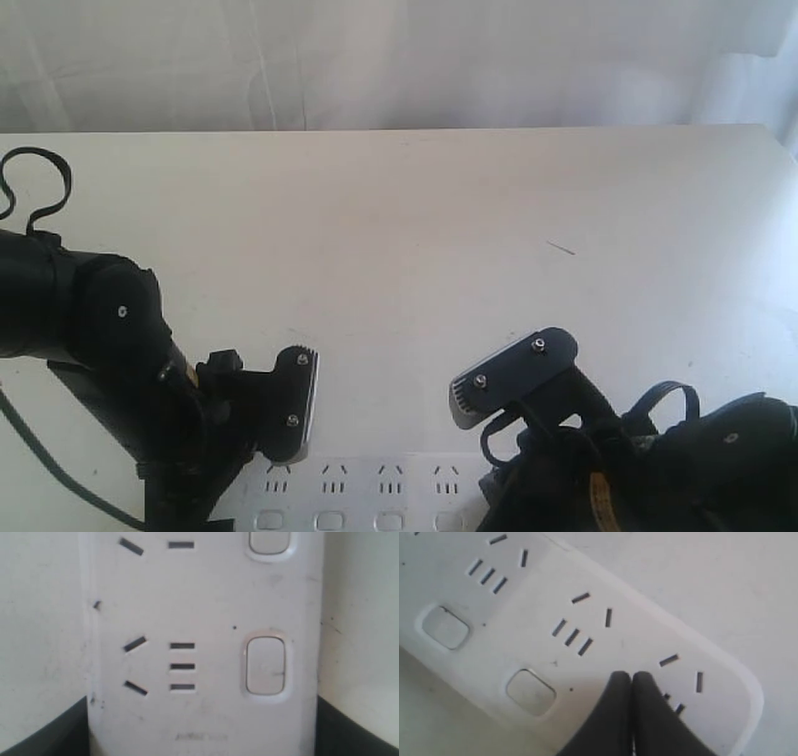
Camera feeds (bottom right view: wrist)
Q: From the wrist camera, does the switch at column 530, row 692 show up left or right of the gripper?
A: Left, judging by the image.
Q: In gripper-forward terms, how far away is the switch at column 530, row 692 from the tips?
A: Close to 1.6 cm.
